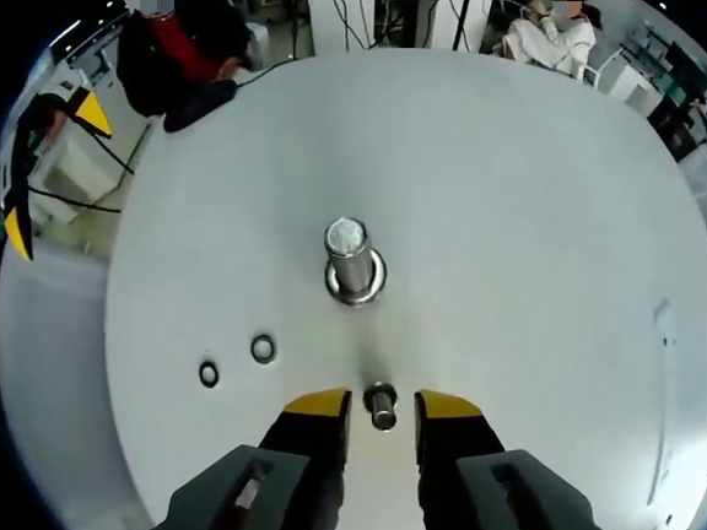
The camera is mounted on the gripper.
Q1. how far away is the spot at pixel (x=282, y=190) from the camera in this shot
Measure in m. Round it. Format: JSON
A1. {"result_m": 0.19}

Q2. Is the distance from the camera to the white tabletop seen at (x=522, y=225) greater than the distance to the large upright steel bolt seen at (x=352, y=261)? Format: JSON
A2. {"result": true}

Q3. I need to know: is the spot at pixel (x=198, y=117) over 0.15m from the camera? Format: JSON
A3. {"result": true}

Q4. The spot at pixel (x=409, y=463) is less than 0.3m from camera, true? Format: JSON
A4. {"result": true}

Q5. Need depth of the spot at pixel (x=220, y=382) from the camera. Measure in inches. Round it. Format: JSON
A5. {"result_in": 6}

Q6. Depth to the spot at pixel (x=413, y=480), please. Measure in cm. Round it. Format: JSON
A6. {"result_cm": 12}

